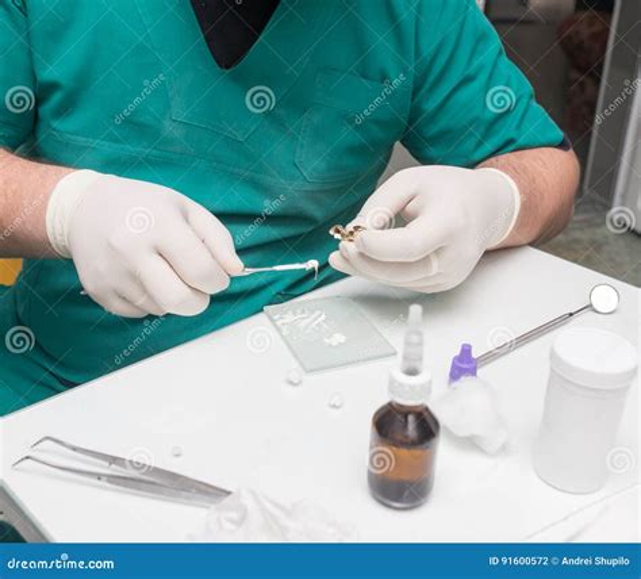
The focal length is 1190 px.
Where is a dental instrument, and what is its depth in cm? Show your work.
Location: (275, 268)
Edge pixels: (80, 292), (318, 265)
Apparent size = sqrt((318 - 80)**2 + (292 - 265)**2) = 240 px
Actual size ~ 19.9 cm
Depth = focal length * actual size / apparent size = 1190 * 19.9 / 240 = 98.7 cm
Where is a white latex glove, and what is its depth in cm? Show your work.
Location: (139, 245)
Edge pixels: (49, 203), (227, 284)
Apparent size = sqrt((227 - 49)**2 + (284 - 203)**2) = 196 px
Actual size ~ 14.9 cm
Depth = focal length * actual size / apparent size = 1190 * 14.9 / 196 = 90.5 cm
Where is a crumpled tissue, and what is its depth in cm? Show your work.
Location: (271, 521)
Edge pixels: (207, 517), (354, 529)
Apparent size = sqrt((354 - 207)**2 + (529 - 517)**2) = 147 px
Actual size ~ 9.1 cm
Depth = focal length * actual size / apparent size = 1190 * 9.1 / 147 = 73.7 cm
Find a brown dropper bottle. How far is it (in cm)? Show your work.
Location: (406, 430)
Edge pixels: (398, 506), (417, 306)
Apparent size = sqrt((417 - 398)**2 + (506 - 306)**2) = 201 px
Actual size ~ 12.5 cm
Depth = focal length * actual size / apparent size = 1190 * 12.5 / 201 = 74.0 cm
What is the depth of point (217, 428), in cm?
81.8
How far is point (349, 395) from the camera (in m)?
0.857
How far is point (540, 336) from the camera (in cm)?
93.0
